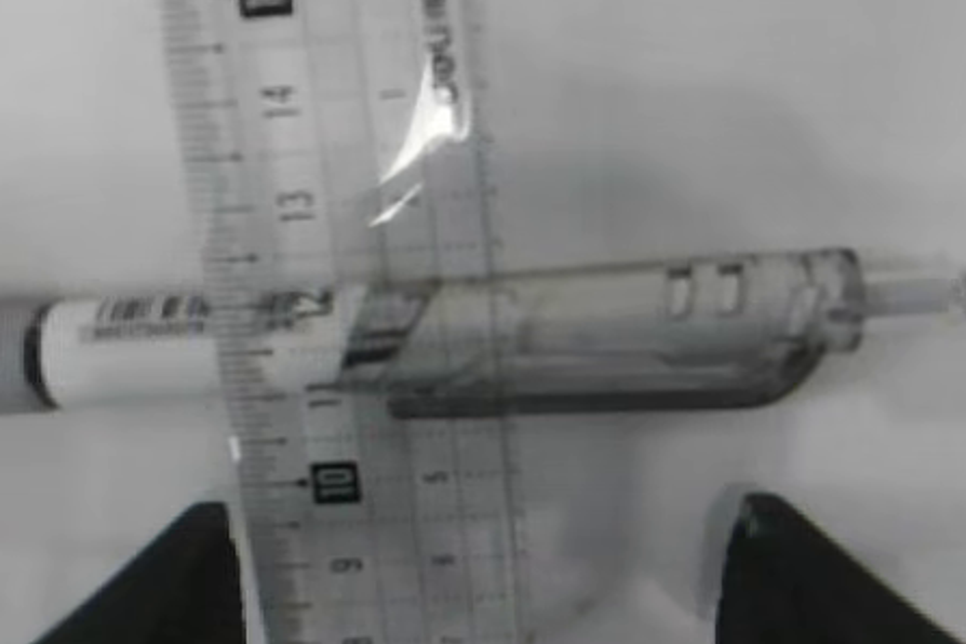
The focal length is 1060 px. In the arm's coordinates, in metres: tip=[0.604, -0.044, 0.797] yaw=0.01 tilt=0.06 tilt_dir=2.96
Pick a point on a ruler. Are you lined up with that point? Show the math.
Ruler: pixel (357, 392)
Spot straight below the gripper: (476, 529)
Gap right in the picture ≈ -0.013 m
Gap up in the picture ≈ 0.019 m
Picture right, in the arm's axes = (cos(yaw), sin(yaw)) = (cos(0.01), sin(0.01)) = (1.000, 0.010)
Picture up, in the arm's axes = (-sin(yaw), cos(yaw)) = (-0.010, 1.000)
Move = gap right × picture right + gap up × picture up = -0.013 × (1.000, 0.010) + 0.019 × (-0.010, 1.000) = (-0.013, 0.019) m
Goal = tip + move = (0.604, -0.044) + (-0.013, 0.019) = (0.591, -0.025) m
Distance to move = √((-0.013)² + 0.019²) = 0.023 m
Lined up (within 0.02 m)? 0.023 ≥ 0.02, so no
